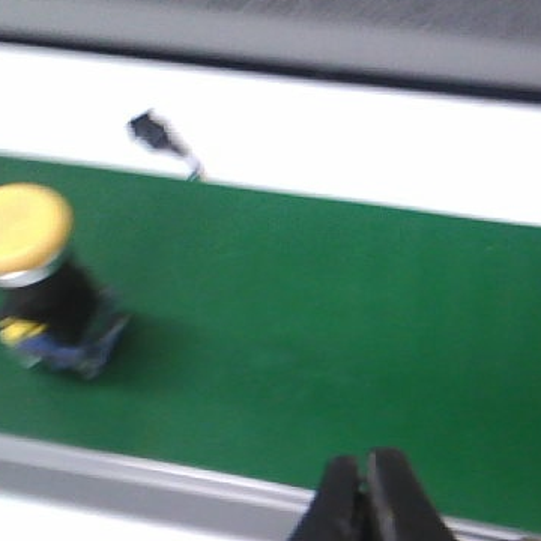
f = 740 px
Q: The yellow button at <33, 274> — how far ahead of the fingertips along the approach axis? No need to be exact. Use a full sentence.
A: Along where the gripper points, the separation between its tips and the yellow button at <33, 274> is 13 cm.
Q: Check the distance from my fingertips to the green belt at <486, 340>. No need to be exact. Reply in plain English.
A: Straight-line range from the fingertips to the green belt at <486, 340>: 20 cm.
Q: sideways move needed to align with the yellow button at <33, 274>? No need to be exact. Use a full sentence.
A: Compared with the fingertips, the yellow button at <33, 274> sits off to the side by 11 cm to the left.
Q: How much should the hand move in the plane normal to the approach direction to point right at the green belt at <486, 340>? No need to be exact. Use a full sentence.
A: Move the gripper 5 cm to the right and 5 cm down.
